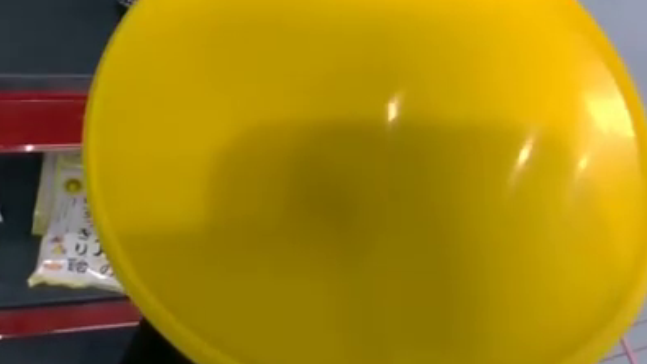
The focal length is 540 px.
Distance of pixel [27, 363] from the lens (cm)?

96.9 centimetres

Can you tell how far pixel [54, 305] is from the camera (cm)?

65.8 centimetres

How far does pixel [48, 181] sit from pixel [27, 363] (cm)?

46.2 centimetres

